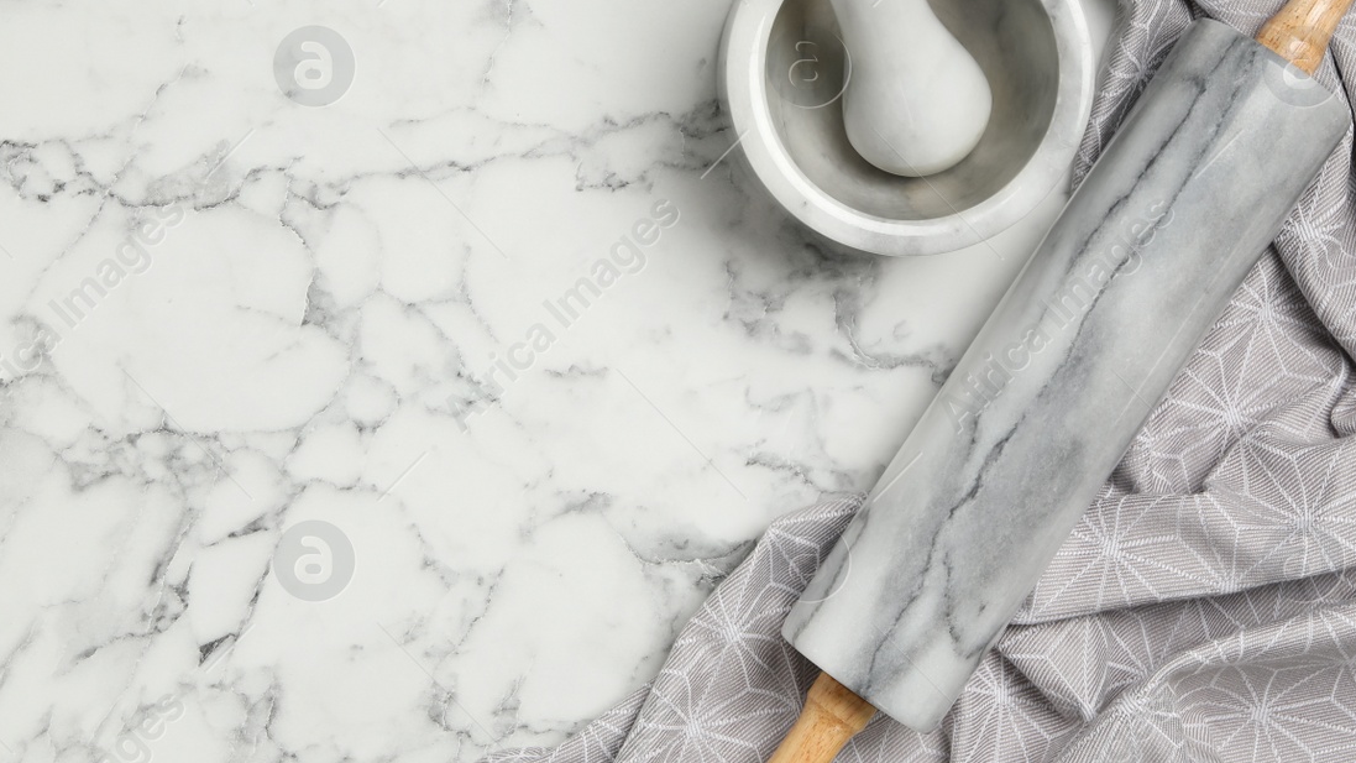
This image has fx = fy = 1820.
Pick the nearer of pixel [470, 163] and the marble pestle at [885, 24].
the marble pestle at [885, 24]

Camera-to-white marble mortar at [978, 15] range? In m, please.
approximately 0.639m

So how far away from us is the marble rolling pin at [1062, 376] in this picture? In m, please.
approximately 0.593m

